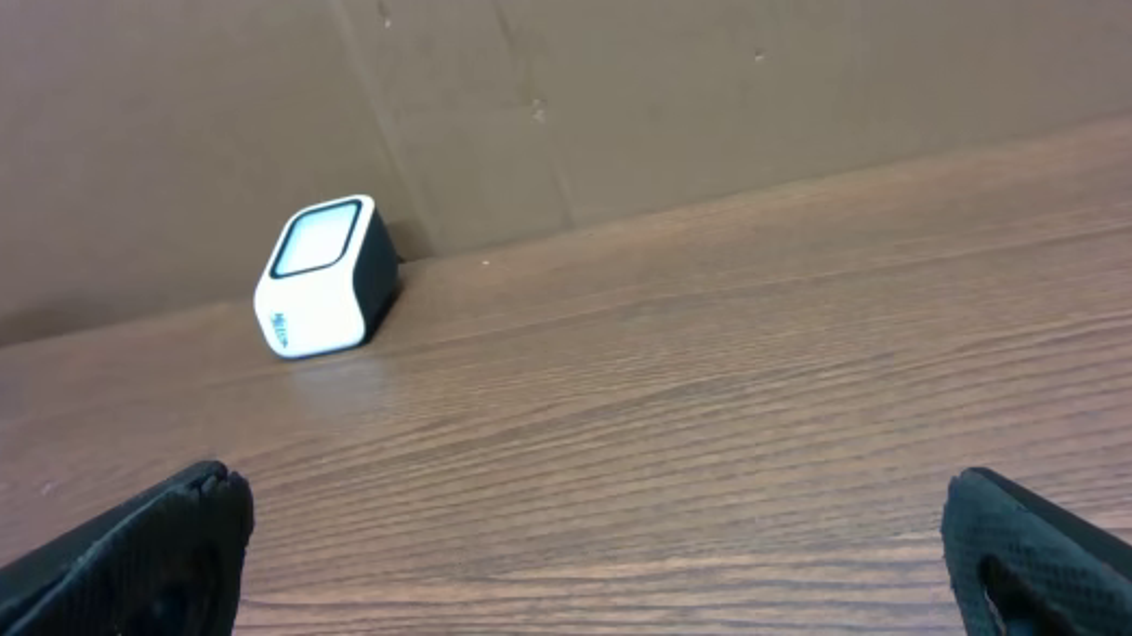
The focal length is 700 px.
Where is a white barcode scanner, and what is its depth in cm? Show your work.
Position in the image: (325, 288)
Endpoints: (256, 295), (396, 260)
Span in the image = sqrt((396 - 256)^2 + (295 - 260)^2) = 144 px
Physical span: about 11.8 cm
Depth = focal length * physical span / span in the image = 700 * 11.8 / 144 = 57.4 cm
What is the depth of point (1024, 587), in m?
0.08
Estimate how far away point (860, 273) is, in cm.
45.8
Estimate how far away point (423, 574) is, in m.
0.34
